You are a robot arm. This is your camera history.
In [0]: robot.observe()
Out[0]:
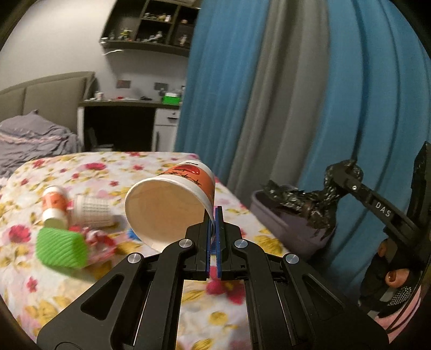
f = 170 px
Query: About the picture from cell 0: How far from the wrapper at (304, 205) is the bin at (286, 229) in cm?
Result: 15.1 cm
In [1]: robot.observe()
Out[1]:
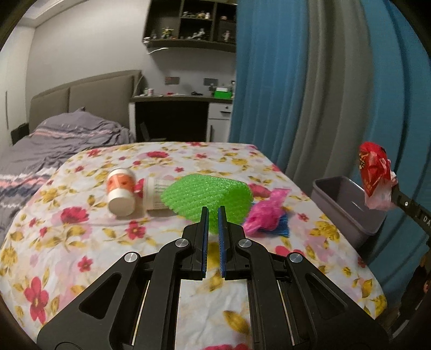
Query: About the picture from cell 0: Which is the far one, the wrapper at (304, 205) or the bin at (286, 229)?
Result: the bin
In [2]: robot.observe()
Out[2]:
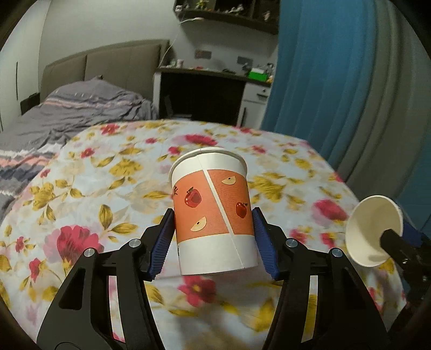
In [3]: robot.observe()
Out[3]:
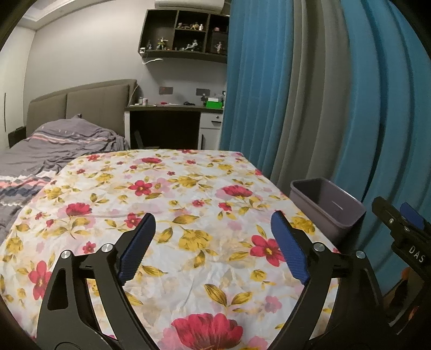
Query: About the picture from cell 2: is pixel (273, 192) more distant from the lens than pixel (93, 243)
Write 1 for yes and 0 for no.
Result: 1
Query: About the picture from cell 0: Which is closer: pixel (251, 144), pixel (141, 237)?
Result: pixel (141, 237)
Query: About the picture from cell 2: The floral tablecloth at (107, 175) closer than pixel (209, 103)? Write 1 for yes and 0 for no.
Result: 1
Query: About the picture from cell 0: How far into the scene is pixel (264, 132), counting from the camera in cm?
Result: 57.2 cm
